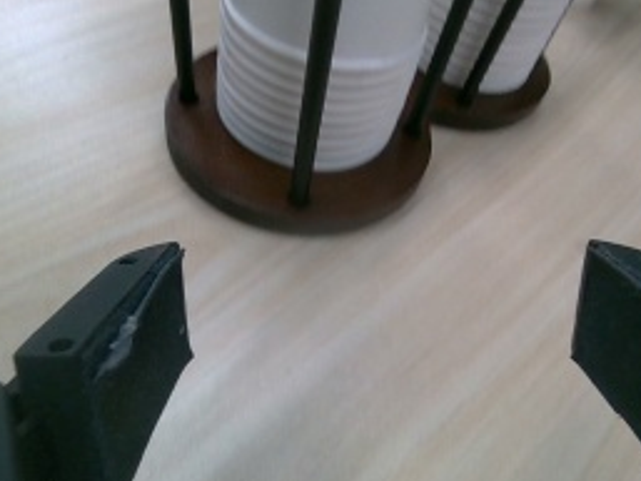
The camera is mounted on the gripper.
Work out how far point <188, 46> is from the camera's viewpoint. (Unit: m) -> 0.191 m
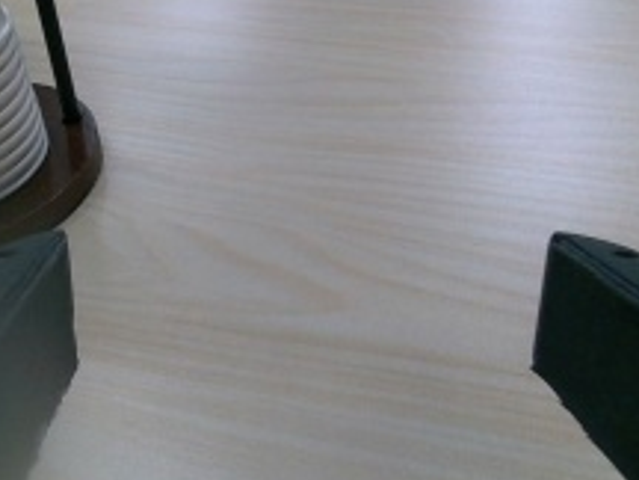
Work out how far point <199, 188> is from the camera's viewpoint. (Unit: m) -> 0.240 m
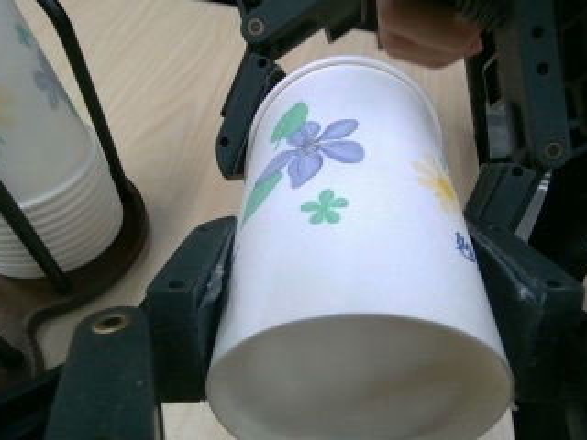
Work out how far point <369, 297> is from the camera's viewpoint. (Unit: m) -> 0.057 m
